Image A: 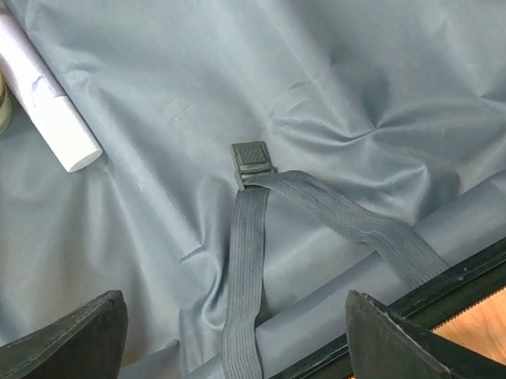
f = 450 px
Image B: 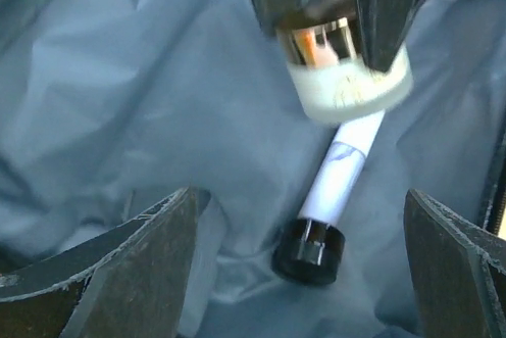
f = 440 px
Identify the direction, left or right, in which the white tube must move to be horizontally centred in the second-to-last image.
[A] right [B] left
[A] right
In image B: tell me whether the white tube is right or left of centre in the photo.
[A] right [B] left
[A] right
